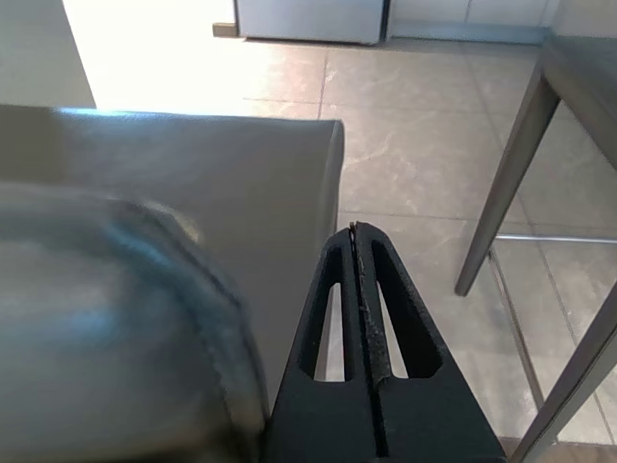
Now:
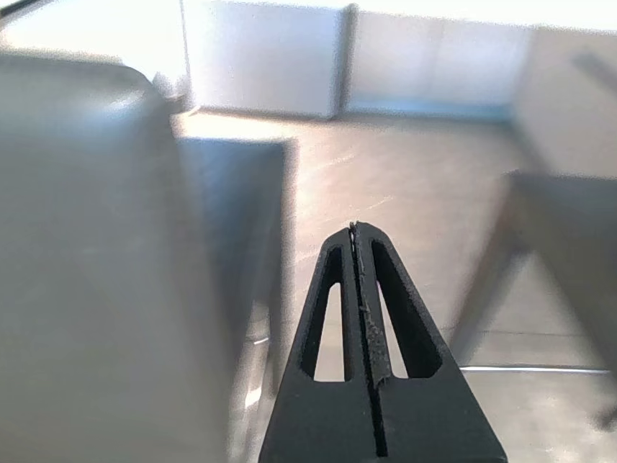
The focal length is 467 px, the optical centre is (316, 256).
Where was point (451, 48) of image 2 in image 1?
out of view
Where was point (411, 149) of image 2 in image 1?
[452, 70]
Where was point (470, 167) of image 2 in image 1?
[510, 86]
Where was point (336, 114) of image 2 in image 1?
[381, 39]
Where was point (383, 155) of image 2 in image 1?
[425, 76]
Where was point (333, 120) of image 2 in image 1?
[377, 45]
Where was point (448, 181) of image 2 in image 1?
[488, 98]
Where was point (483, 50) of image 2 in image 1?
out of view
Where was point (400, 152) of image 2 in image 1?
[441, 73]
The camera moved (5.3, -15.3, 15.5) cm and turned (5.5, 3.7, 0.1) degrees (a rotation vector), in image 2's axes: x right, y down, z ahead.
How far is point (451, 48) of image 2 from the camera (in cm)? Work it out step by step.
In image 1: out of view, so can't triangulate
Depth ≈ 189.3 cm
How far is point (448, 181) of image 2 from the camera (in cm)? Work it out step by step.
In image 1: (488, 98)
Lens distortion: small
With the camera's turn undone = (488, 98) rotated by (-5.5, -3.7, -0.1) degrees = (450, 149)
Disparity in y = 149 − 181 = -32 px
Pixels from centre = 149 − 256 = -107 px
Depth = (focal length × move down − pixels from centre × move ahead) / disparity = (467 × (-15.3) − (-107) × 15.5) / (-32) = (-7145.1 − (-1658.5)) / (-32) = -5486.6 / (-32) = 171.5 cm
